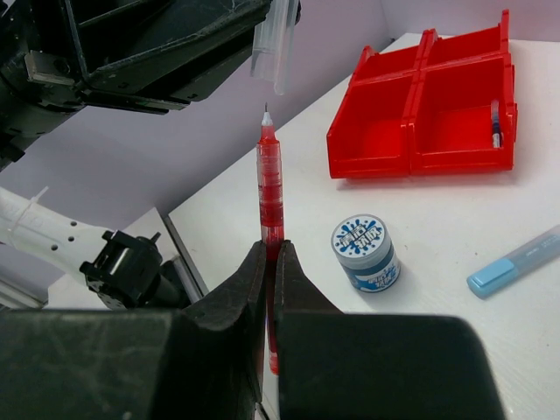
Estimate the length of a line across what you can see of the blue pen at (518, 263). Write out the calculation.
True size ≈ 2.4 cm
Edges: (512, 252), (524, 274)
Size in the image = √((524 - 512)² + (274 - 252)²) = 25 px
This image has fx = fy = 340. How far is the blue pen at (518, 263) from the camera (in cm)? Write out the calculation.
Distance from the camera = focal length × true size / size in the image = 340 × 2.4 / 25 = 32.6 cm
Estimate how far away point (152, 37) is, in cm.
13.7
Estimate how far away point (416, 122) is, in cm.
45.8
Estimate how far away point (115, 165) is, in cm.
66.0
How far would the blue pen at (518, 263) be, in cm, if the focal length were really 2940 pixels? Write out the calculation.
Distance from the camera = focal length × true size / size in the image = 2940 × 2.4 / 25 = 282.2 cm
